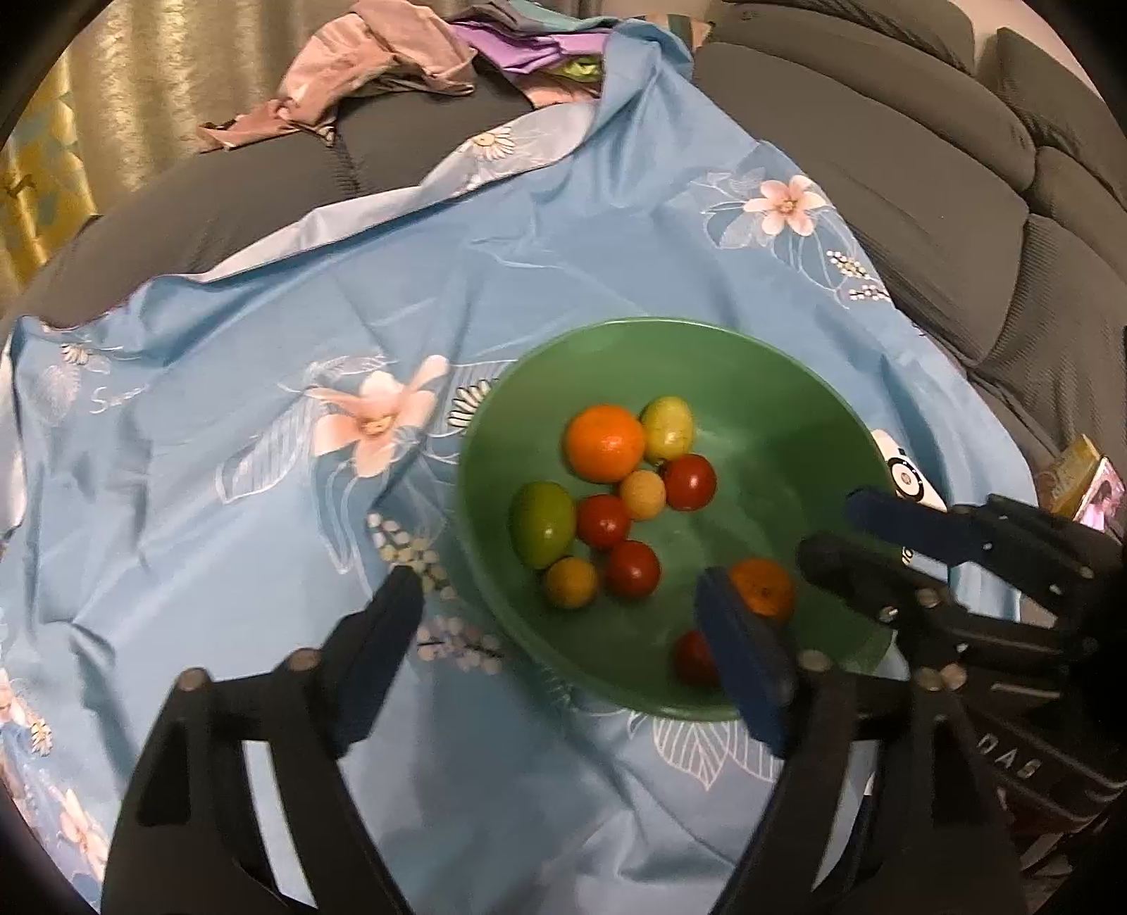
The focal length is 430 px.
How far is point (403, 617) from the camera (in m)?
0.09
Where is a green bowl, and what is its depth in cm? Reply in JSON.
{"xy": [788, 449], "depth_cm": 23.5}
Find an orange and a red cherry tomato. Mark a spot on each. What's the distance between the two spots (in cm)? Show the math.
Orange: at (604, 440), depth ≈ 23.2 cm
Red cherry tomato: at (690, 478), depth ≈ 22.9 cm
Difference in the image plane ≈ 5.1 cm
Depth difference = 23.2 − 22.9 = 0.3 cm
Distance = √(difference in the image plane² + depth difference²) = √(5.1² + 0.3²) = 5.1 cm
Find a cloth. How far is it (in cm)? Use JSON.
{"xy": [201, 388], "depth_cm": 29.5}
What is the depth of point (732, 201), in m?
0.48
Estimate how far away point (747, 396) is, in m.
0.24
